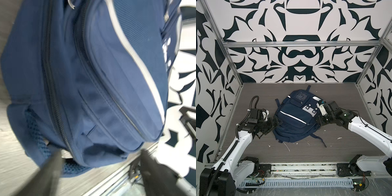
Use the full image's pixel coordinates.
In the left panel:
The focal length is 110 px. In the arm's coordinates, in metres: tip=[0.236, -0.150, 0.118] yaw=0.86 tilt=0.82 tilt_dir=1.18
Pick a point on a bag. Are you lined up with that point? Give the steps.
Bag: at (91, 76)
Spot straight below the gripper: (78, 142)
Gap right in the picture ~ 0.012 m
Gap up in the picture ~ 0.063 m
Picture right, in the arm's axes = (cos(yaw), sin(yaw)) = (cos(0.86), sin(0.86)) = (0.652, 0.758)
Picture up, in the arm's axes = (-sin(yaw), cos(yaw)) = (-0.758, 0.652)
Move = gap right * picture right + gap up * picture up = 0.012 * (0.652, 0.758) + 0.063 * (-0.758, 0.652) = (-0.040, 0.050) m
Goal = tip + move = (0.236, -0.150) + (-0.040, 0.050) = (0.196, -0.100) m
Length of the move = sqrt((-0.040)**2 + 0.050**2) = 0.064 m
Lined up (within 0.02 m)? 0.064 >= 0.02, so no
